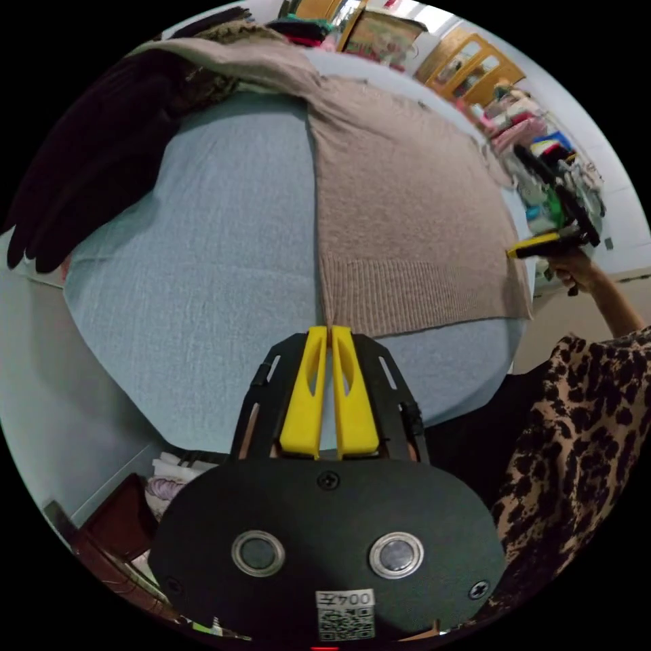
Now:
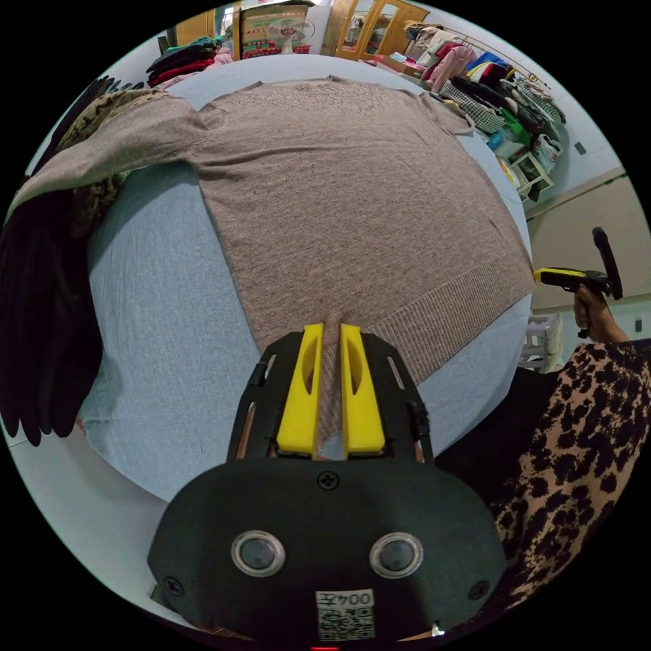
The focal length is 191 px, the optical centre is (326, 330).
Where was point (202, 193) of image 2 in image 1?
[308, 125]
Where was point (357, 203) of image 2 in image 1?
[417, 185]
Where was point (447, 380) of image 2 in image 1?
[453, 340]
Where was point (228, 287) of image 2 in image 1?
[309, 184]
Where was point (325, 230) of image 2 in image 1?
[392, 188]
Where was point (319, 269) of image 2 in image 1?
[382, 206]
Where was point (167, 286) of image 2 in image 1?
[254, 164]
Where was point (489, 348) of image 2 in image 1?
[487, 338]
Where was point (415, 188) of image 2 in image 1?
[458, 198]
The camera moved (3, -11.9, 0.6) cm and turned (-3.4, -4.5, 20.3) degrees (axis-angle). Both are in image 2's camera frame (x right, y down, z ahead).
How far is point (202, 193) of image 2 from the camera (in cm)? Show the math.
In image 1: (308, 125)
Lens distortion: too large to triangulate
Depth: about 16.1 cm
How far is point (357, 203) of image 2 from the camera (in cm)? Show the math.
In image 1: (417, 185)
Lens distortion: too large to triangulate
Depth: about 18.6 cm
